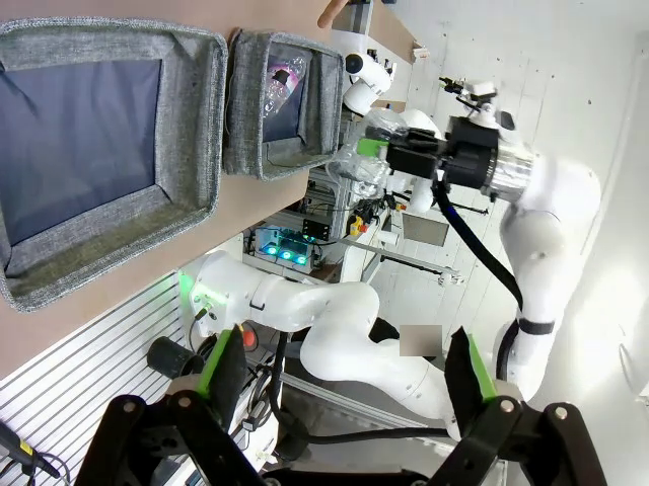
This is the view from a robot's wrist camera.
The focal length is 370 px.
Prompt: From pixel (117,188), how far is pixel (577,97)?
A. 331.9cm
B. 481.3cm
Response: A

Prompt: From pixel (433,54), how far is pixel (582,27)?
A. 82.0cm
B. 233.7cm
C. 138.5cm
Response: C

Prompt: From pixel (353,373), how far is pixel (414,155)?
A. 42.7cm
B. 23.4cm
Response: A

Prompt: In this picture, how far from the camera is pixel (244,320)?
A. 169.4cm
B. 80.7cm
Response: B

Prompt: Is the camera more than 46cm away from pixel (353,373)?
A. Yes
B. No
Response: A

Prompt: I want the one farther from the camera, pixel (117,188) or pixel (433,54).
A. pixel (117,188)
B. pixel (433,54)
Response: B

